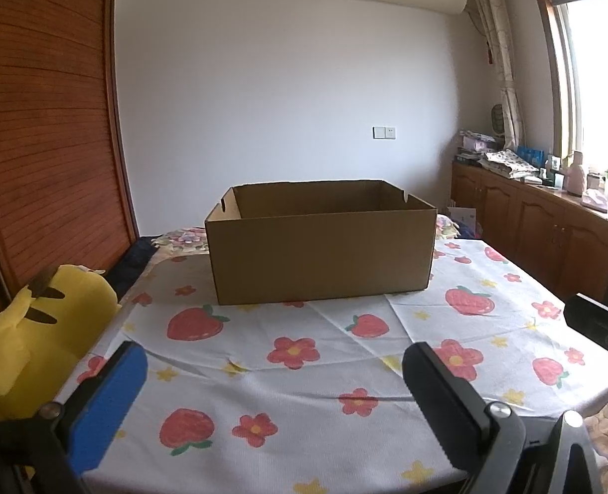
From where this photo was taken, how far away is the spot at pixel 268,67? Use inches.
The spot at pixel 268,67 sits about 71.1 in away.

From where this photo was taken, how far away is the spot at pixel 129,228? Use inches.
The spot at pixel 129,228 sits about 44.1 in away.

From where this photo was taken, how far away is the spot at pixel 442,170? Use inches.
The spot at pixel 442,170 sits about 85.4 in away.

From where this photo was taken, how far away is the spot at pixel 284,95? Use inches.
The spot at pixel 284,95 sits about 74.6 in away.

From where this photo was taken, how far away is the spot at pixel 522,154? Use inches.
The spot at pixel 522,154 sits about 63.7 in away.

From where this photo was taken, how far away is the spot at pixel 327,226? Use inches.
The spot at pixel 327,226 sits about 14.7 in away.

